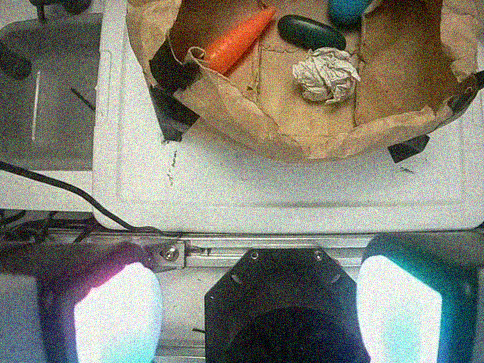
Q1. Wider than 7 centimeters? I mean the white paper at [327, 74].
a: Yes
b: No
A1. b: No

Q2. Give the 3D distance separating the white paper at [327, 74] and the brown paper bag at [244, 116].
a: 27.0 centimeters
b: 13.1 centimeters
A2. b: 13.1 centimeters

